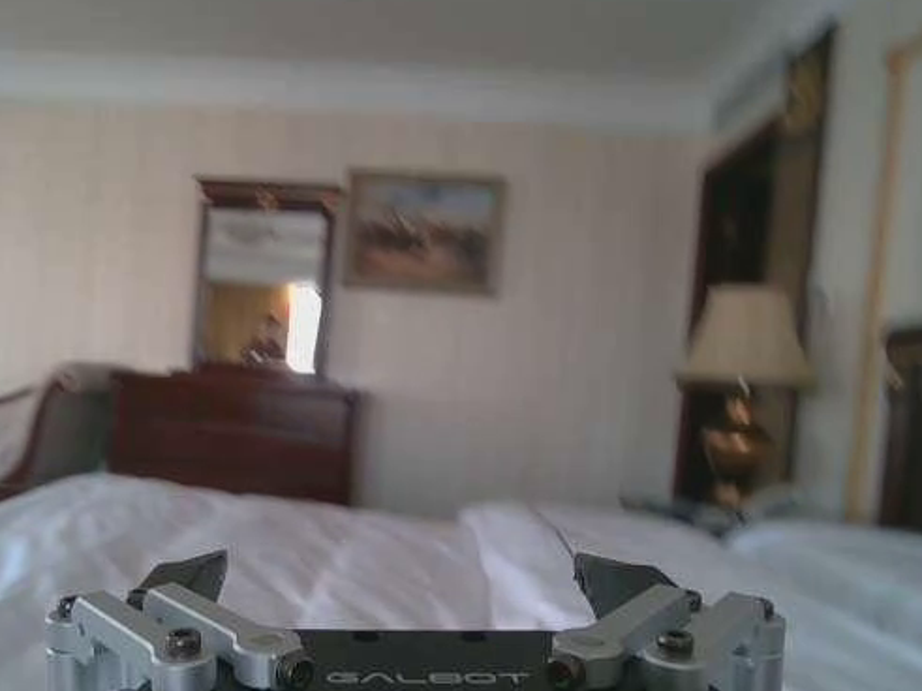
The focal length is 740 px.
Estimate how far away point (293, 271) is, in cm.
373.2
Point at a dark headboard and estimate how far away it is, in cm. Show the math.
Location: (235, 430)
Edge pixels: (115, 416), (353, 442)
Apparent span = sqrt((353 - 115)**2 + (442 - 416)**2) = 239 px
Physical span ~ 110.9 cm
Depth = focal length * physical span / apparent span = 740 * 110.9 / 239 = 343.4 cm
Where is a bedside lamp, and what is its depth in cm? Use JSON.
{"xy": [744, 346], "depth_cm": 227.5}
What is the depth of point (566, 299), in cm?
366.7
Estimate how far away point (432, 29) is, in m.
3.223
